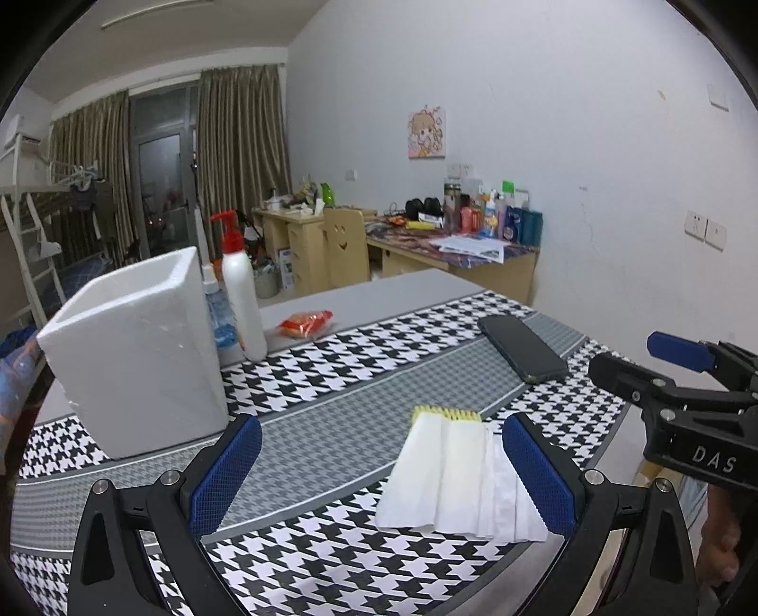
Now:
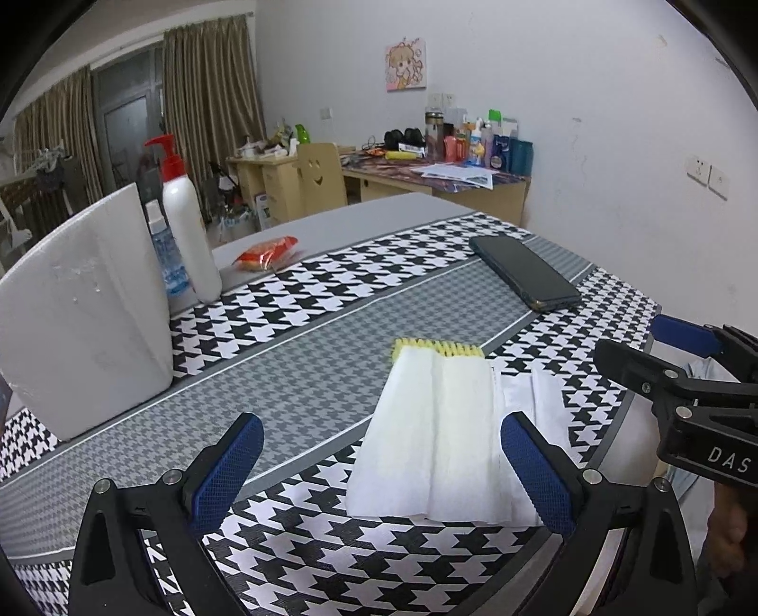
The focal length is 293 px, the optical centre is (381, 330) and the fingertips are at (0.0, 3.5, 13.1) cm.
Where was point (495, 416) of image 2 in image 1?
[487, 462]
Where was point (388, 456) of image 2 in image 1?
[407, 488]
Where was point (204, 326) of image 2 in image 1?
[254, 382]
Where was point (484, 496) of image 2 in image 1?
[475, 517]
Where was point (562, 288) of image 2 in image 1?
[552, 363]
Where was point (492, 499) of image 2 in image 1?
[482, 519]
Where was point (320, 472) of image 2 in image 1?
[356, 499]
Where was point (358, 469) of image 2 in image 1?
[385, 497]
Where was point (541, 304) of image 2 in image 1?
[532, 377]
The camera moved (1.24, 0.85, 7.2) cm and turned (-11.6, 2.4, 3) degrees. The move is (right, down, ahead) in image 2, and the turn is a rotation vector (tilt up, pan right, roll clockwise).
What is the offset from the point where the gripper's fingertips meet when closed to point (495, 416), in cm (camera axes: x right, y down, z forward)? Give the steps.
Same point in image 1: (487, 462)
Lens distortion: too large to triangulate
Depth: about 16.7 cm
Right of the camera: about 7.1 cm
Down from the camera: about 5.4 cm
From the fingertips = (right, down, depth) - fingertips = (7.1, 5.4, 16.7) - (0.0, 3.5, 13.1) = (7.1, 1.9, 3.6) cm
Between the fingers? no
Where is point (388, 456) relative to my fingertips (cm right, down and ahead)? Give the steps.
Same point in image 1: (407, 488)
Lens distortion: too large to triangulate
Depth: about 14.7 cm
Right of the camera: about 0.4 cm
Down from the camera: about 6.8 cm
From the fingertips = (right, down, depth) - fingertips = (0.4, 6.8, 14.7) - (0.0, 3.5, 13.1) = (0.4, 3.3, 1.6) cm
Between the fingers? no
